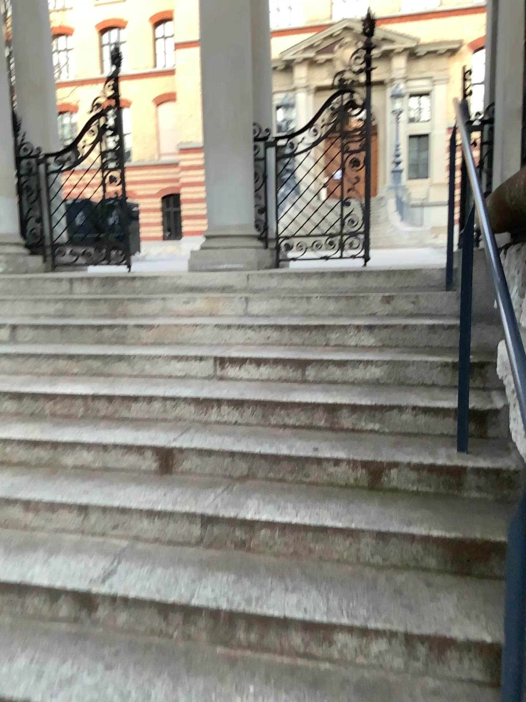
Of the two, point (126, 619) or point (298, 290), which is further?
point (298, 290)

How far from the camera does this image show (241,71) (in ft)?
14.6

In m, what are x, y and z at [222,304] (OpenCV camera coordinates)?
(-0.26, -0.25, 3.73)

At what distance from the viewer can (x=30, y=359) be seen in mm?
3447

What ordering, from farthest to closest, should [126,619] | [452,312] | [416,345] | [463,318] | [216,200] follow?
[216,200], [452,312], [416,345], [463,318], [126,619]

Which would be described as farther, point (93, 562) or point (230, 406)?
point (230, 406)

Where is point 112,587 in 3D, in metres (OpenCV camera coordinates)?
(-0.51, 0.83, 1.98)

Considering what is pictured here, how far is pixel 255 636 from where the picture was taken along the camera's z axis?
174 cm

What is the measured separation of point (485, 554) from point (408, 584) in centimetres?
29

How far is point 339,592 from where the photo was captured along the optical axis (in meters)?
1.87

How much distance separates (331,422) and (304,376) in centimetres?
44

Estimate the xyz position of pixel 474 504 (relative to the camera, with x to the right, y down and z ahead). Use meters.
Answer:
(0.79, 0.60, 2.15)

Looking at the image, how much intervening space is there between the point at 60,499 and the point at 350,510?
1153 millimetres

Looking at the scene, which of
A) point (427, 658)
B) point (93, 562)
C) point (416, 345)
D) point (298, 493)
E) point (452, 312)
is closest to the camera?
point (427, 658)

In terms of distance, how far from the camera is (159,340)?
351 cm

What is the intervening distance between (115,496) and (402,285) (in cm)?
224

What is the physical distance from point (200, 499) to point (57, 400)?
111 cm

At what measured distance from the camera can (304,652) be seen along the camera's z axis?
171 centimetres

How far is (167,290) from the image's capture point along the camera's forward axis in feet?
13.1

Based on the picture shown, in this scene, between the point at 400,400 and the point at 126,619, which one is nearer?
the point at 126,619

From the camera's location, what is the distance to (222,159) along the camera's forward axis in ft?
14.6

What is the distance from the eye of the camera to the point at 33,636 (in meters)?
1.87

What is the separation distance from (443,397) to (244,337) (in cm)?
122
